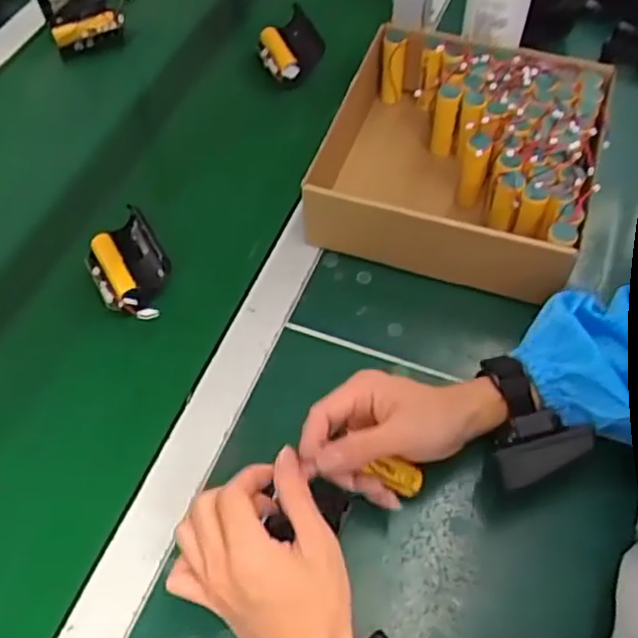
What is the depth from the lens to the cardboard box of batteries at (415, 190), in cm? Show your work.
Edge pixels: (302, 182), (576, 247)
Actual size across the view ≈ 26.1 cm
Apparent size = sqrt((576 - 302)^2 + (247 - 182)^2) = 282 px
Focal length ≈ 680 px
Distance = focal length * actual size / apparent size = 680 * 26.1 / 282 = 62.9 cm
